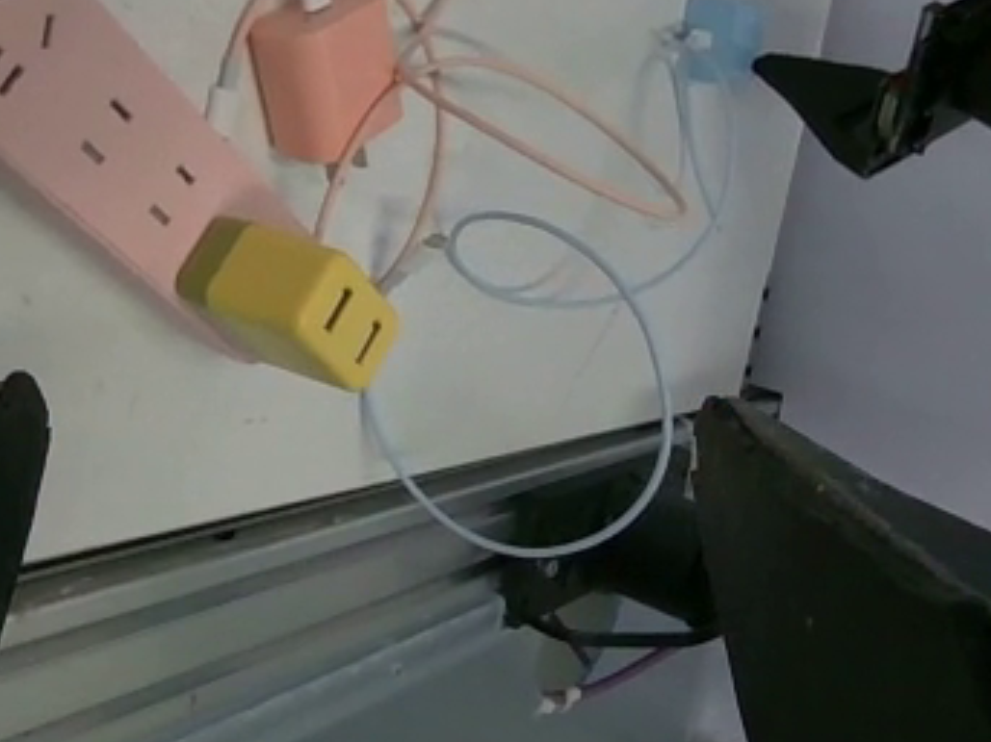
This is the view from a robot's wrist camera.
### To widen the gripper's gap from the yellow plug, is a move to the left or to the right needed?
right

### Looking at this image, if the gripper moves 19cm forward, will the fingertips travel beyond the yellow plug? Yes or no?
yes

